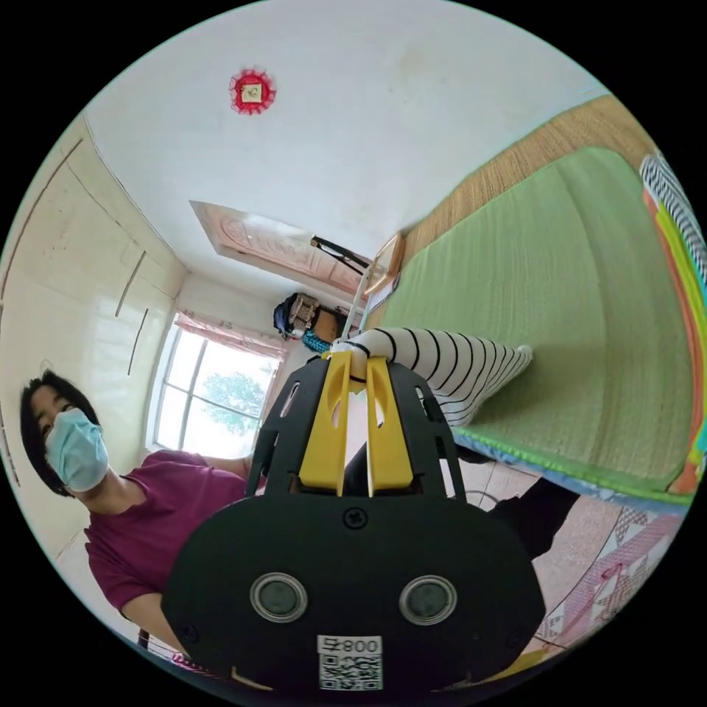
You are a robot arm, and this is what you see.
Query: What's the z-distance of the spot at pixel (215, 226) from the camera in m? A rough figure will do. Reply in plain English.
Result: Looks like 1.6m.
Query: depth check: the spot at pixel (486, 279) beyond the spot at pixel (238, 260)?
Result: no
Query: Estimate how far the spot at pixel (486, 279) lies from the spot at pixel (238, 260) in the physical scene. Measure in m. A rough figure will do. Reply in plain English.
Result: Best guess: 2.8m.
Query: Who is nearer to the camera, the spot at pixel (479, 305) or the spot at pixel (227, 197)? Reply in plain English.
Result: The closer one is the spot at pixel (479, 305).
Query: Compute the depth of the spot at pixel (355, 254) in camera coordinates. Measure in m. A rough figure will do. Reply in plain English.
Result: The spot at pixel (355, 254) sits about 1.6m away.
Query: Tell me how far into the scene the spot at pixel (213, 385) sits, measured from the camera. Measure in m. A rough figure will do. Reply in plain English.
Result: Its depth is about 3.4m.
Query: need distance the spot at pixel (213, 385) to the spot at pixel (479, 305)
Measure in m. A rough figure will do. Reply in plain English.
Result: They're about 4.3m apart.
